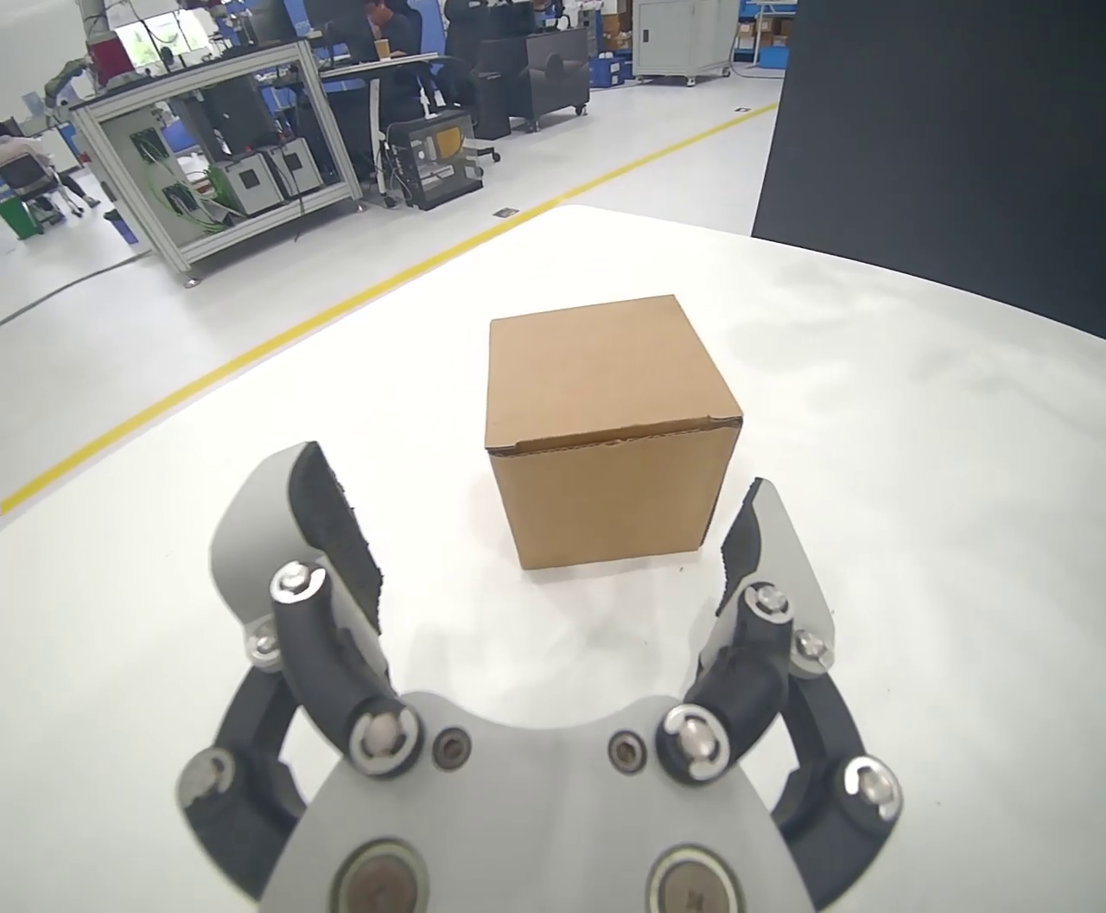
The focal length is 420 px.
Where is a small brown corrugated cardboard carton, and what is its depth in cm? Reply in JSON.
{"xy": [612, 429], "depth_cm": 12.9}
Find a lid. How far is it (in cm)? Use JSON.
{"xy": [619, 369], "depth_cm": 14.6}
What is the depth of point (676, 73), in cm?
468.2
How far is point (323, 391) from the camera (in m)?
0.310
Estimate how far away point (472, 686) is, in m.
0.163
